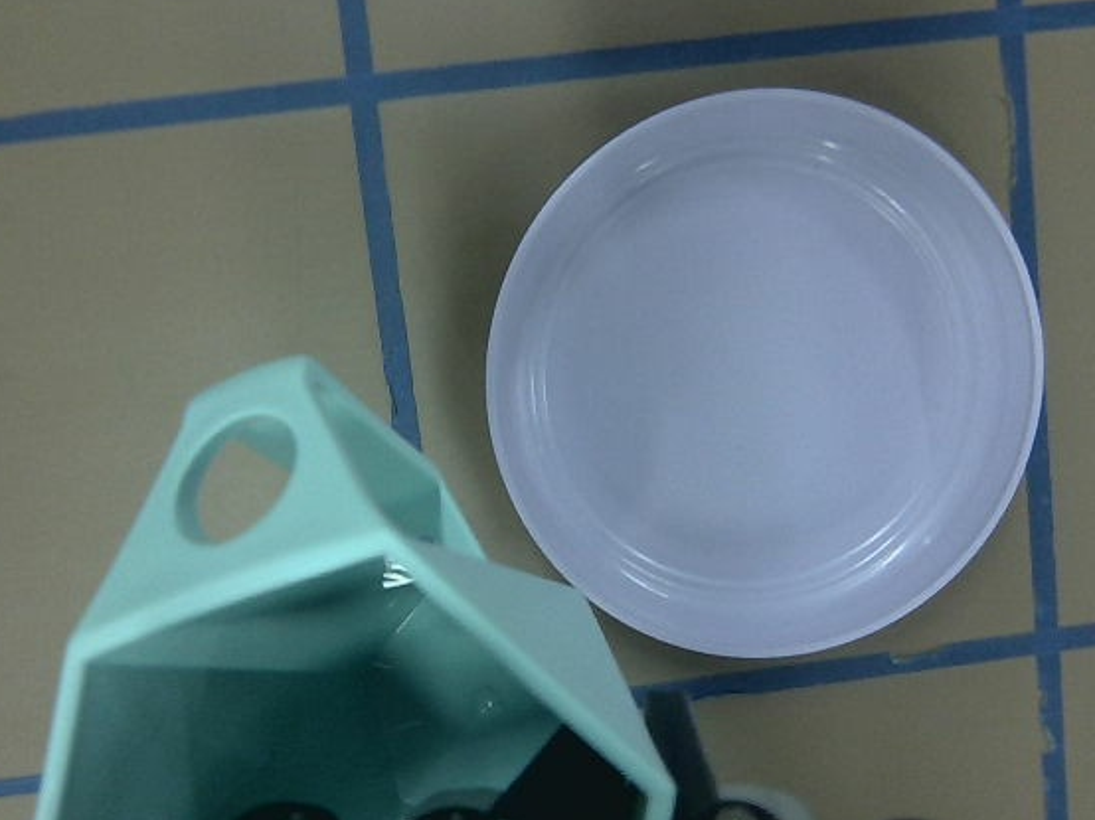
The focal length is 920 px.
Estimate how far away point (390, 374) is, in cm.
34.3
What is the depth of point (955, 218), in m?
0.33
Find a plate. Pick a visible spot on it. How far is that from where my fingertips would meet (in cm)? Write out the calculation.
Where the fingertips would meet: at (618, 749), depth ≈ 16.0 cm
Plate: at (767, 336), depth ≈ 34.4 cm
Forward = object depth - fingertip depth = 34.4 - 16.0 = 18.4 cm
Right of the fingertips ≈ 7.0 cm
Down from the fingertips ≈ -8.9 cm
Straight-line distance = √(forward² + right² + down²) = √(18.4² + 7.0² + (-8.9)²) = 21.6 cm
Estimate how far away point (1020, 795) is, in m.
0.38
